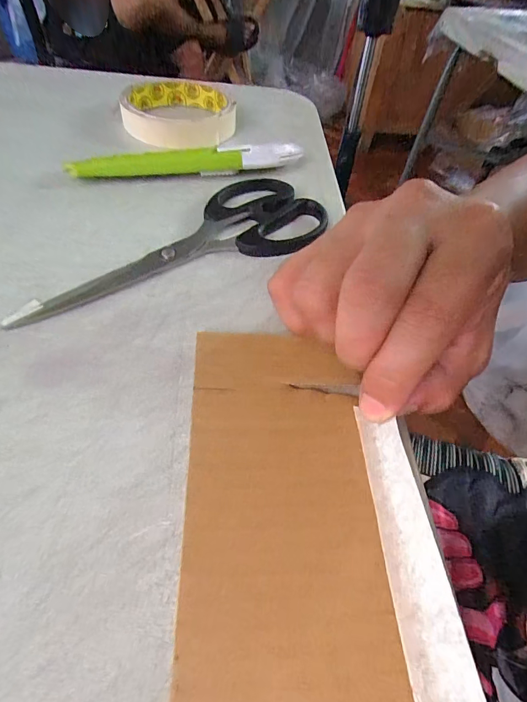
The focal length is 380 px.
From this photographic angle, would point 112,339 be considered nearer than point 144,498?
No

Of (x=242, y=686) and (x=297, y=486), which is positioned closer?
(x=242, y=686)

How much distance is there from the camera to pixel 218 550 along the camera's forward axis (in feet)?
0.374

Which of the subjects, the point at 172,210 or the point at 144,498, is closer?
the point at 144,498

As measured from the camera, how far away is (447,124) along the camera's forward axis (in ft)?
6.151

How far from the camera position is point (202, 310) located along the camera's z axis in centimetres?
18.4

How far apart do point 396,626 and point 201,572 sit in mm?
57

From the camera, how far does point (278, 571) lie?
0.366 ft

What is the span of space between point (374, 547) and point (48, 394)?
131mm

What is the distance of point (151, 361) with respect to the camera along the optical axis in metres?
0.163

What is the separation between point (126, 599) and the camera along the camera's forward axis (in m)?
0.109

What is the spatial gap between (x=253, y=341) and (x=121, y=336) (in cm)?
6.0

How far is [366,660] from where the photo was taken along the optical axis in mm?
101

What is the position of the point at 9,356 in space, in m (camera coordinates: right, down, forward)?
(-0.106, 0.002, 0.157)

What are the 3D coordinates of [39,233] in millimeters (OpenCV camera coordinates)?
(-125, -65, 210)

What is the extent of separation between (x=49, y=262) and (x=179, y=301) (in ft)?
0.244

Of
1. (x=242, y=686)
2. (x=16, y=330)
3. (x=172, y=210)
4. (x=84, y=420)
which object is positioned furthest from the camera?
(x=172, y=210)

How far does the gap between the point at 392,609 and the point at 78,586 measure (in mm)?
92

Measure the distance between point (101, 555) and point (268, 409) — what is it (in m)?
0.073

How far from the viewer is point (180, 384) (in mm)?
156

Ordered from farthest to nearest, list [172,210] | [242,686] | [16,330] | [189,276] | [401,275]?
[172,210] → [189,276] → [16,330] → [401,275] → [242,686]

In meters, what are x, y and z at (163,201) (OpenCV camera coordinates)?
(-0.063, -0.094, 0.237)

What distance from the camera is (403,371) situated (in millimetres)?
127
